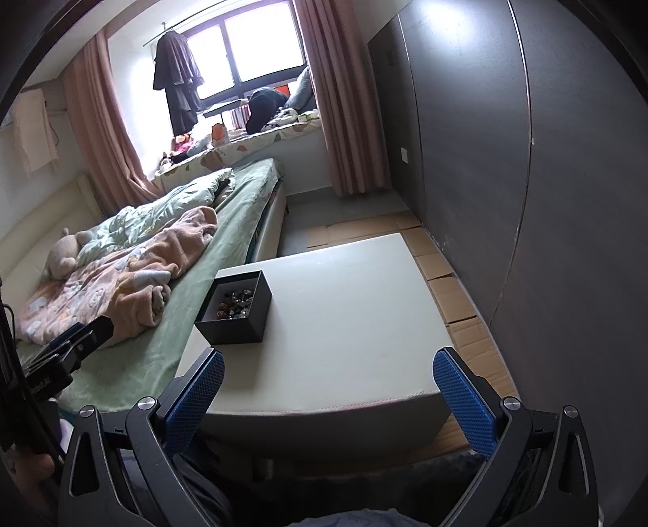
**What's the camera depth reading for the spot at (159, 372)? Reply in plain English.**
I'd estimate 14.2 in.

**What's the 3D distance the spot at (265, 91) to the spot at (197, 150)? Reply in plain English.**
The distance is about 34.5 in.

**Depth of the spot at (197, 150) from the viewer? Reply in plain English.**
Approximately 77.2 in.

